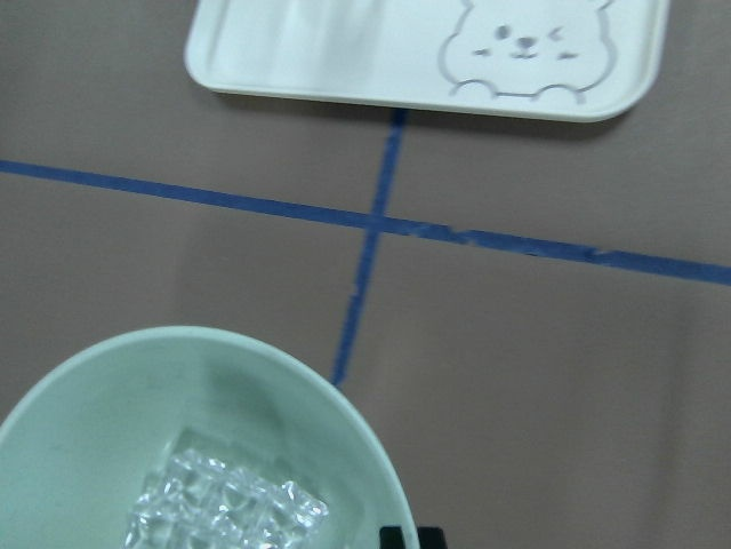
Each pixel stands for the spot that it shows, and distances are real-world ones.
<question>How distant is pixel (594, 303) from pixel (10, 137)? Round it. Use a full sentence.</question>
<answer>A straight line from pixel (10, 137) to pixel (594, 303) would be 46 cm long.</answer>
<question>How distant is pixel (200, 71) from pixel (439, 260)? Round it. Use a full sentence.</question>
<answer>A straight line from pixel (439, 260) to pixel (200, 71) would be 22 cm long.</answer>
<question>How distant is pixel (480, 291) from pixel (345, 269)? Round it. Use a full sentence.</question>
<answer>A straight line from pixel (345, 269) to pixel (480, 291) would be 9 cm long.</answer>
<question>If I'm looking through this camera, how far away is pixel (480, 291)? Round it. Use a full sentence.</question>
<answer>The depth at pixel (480, 291) is 31 cm.</answer>
